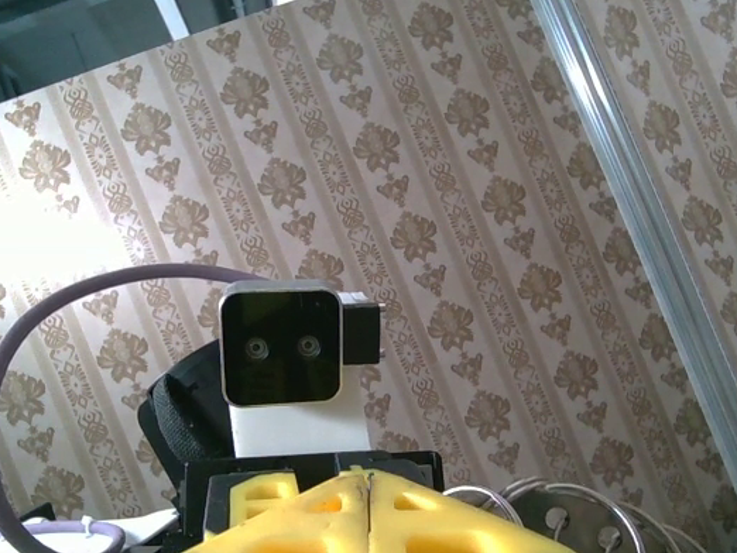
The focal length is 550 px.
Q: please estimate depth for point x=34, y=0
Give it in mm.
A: 2676 mm.
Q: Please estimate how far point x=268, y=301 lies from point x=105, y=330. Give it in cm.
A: About 62.0 cm apart.
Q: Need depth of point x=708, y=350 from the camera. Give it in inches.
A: Around 30.9 in.
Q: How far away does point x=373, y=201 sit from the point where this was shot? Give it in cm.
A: Looks like 77.7 cm.
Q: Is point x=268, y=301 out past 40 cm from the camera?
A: nope
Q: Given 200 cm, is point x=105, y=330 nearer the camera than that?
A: yep
